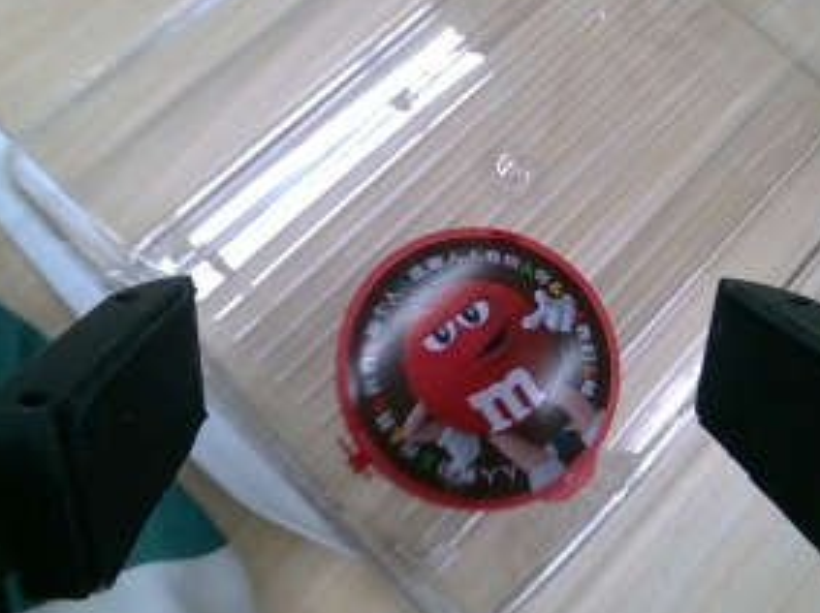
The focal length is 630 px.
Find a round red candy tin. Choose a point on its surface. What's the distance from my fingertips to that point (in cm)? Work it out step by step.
Where the fingertips would meet: pixel (461, 353), depth ≈ 11.4 cm
Round red candy tin: pixel (478, 341), depth ≈ 14.0 cm
Forward = object depth - fingertip depth = 14.0 - 11.4 = 2.6 cm
Right of the fingertips ≈ 0.6 cm
Down from the fingertips ≈ -0.1 cm
Straight-line distance = √(forward² + right² + down²) = √(2.6² + 0.6² + (-0.1)²) = 2.7 cm
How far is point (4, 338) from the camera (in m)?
0.175
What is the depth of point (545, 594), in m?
0.207
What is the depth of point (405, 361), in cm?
13.9
